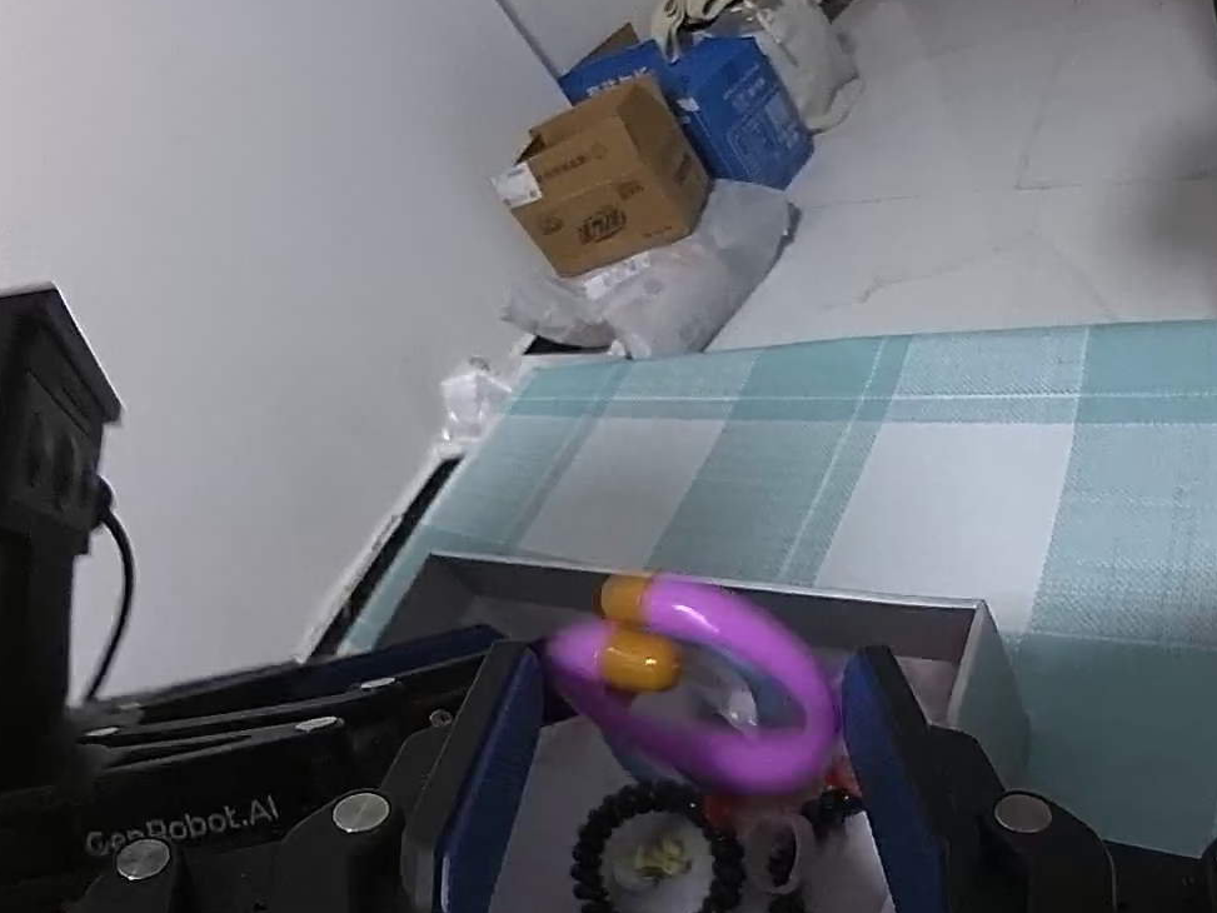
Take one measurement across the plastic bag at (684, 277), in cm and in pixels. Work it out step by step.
True size ≈ 43.2 cm
Edges: (556, 342), (793, 223)
Apparent size = √((793 − 556)² + (342 − 223)²) = 265 px
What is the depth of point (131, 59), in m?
0.74
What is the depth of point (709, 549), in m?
0.27
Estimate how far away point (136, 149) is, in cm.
78.2
